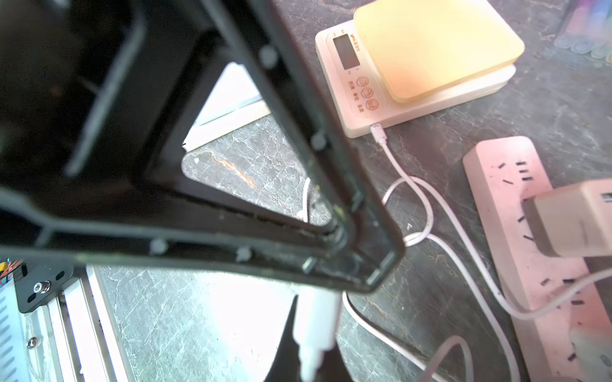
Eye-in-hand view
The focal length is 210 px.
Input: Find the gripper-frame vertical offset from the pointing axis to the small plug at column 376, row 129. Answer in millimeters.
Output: 40 millimeters up.
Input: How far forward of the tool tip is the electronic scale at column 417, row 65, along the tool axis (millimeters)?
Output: 178 millimeters.
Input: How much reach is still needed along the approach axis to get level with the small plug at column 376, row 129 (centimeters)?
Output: 15.4 centimeters.
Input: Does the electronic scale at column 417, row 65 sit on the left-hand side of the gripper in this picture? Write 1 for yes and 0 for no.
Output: 0
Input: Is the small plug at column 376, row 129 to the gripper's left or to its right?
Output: Right.
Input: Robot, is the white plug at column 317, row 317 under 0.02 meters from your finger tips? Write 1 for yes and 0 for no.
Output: 0
